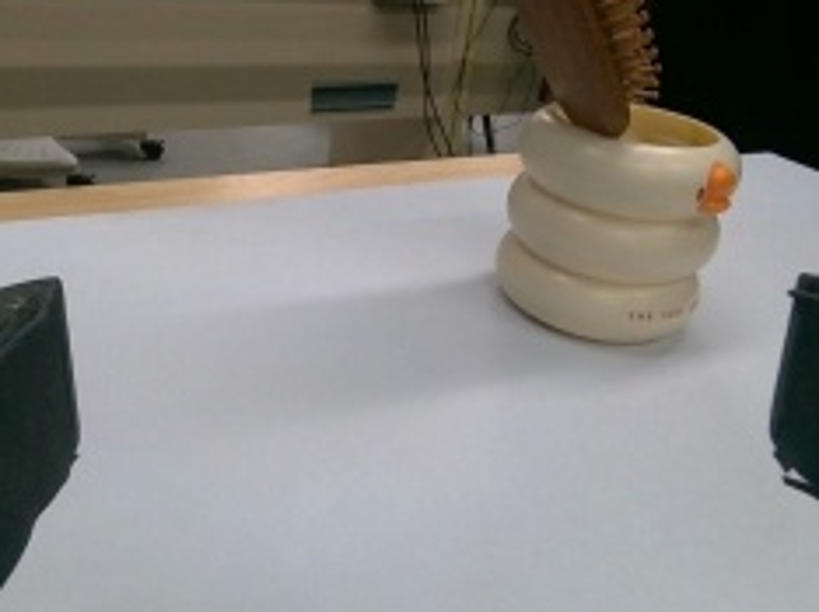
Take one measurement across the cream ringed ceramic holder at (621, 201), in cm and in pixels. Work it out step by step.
Physical size ≈ 9.6 cm
Edges: (508, 199), (714, 242)
Size in pixels = √((714 - 508)² + (242 - 199)²) = 210 px
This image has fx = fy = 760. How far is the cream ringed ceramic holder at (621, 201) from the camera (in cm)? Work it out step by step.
Distance = focal length · physical size / size in pixels = 760 · 9.6 / 210 = 34.7 cm
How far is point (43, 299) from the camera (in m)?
0.09
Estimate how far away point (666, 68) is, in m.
1.52
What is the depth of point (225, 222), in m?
0.46
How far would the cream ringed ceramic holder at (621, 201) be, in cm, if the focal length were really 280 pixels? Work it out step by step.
Distance = focal length · physical size / size in pixels = 280 · 9.6 / 210 = 12.8 cm
